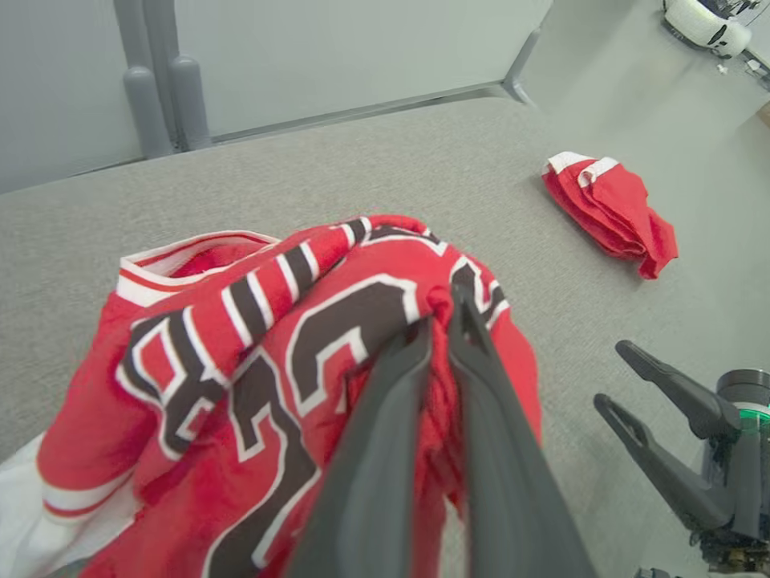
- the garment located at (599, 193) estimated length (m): 0.16
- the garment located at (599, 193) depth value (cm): 41
